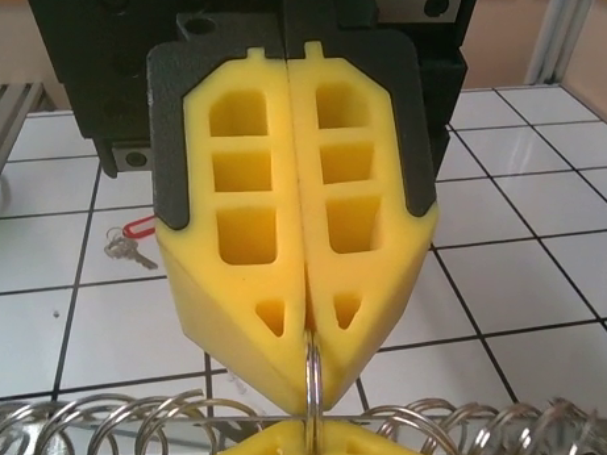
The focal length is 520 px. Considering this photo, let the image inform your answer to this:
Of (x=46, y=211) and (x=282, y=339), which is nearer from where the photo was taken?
(x=282, y=339)

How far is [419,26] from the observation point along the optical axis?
13.5 centimetres

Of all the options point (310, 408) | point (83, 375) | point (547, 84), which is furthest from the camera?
point (547, 84)

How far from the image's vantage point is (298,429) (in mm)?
84

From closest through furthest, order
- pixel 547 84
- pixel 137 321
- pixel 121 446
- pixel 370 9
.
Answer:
pixel 370 9 < pixel 121 446 < pixel 137 321 < pixel 547 84

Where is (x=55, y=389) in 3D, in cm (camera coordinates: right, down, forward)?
(-16.4, 10.8, 33.7)

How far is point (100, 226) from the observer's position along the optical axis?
1.543 ft

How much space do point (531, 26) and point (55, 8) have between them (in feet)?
2.602

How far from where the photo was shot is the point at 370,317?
0.287 feet

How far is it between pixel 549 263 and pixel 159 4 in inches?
16.54

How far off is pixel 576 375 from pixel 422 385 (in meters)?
0.111

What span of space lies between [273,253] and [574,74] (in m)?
0.804

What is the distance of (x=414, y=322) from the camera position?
39.0cm

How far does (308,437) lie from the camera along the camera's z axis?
0.265 feet

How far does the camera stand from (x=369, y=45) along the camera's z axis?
0.105 metres

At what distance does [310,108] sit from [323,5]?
25mm

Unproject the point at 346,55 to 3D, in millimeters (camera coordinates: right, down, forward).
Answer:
(9, -33, 104)

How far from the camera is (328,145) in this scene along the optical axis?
0.096 meters

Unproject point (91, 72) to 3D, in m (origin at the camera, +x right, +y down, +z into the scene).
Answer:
(-0.049, -0.035, 0.121)

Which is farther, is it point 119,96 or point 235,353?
point 119,96

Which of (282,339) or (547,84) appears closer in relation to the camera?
(282,339)

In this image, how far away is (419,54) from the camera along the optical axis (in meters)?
0.142
